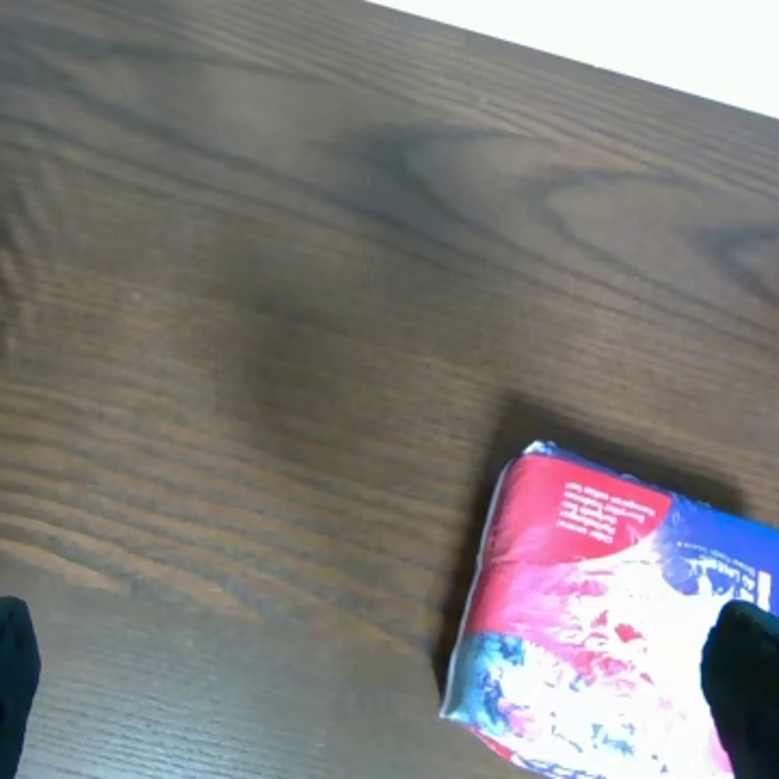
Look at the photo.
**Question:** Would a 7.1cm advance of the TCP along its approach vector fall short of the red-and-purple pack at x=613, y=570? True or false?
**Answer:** true

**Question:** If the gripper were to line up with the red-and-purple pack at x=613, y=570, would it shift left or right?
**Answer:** right

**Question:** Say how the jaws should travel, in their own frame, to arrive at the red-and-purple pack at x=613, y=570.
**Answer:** 9.8cm to the right, 11.5cm down, 15.0cm forward

